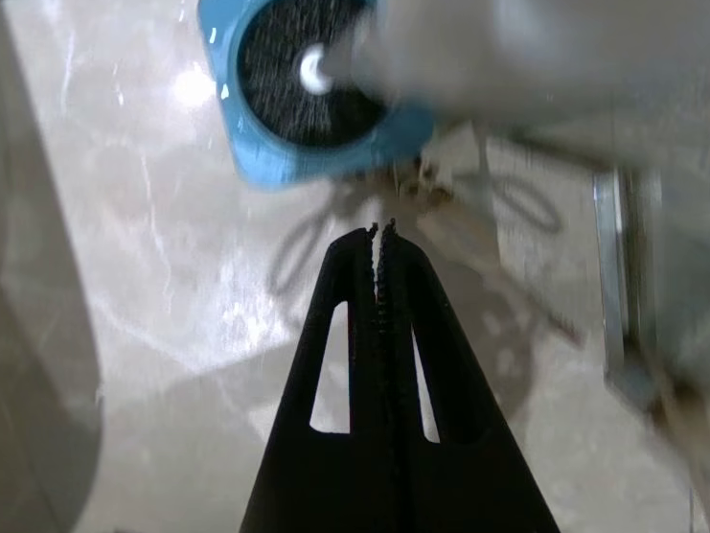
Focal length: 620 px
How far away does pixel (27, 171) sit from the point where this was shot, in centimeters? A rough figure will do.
I'd estimate 45cm.
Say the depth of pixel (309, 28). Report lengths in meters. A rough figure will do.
0.28m or so.
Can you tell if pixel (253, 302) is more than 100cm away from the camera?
No
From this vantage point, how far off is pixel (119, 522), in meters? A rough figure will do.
That's 0.55m.
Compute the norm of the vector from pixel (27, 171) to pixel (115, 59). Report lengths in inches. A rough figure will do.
My estimate is 4in.
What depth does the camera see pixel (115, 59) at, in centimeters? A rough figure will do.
Its depth is about 43cm.
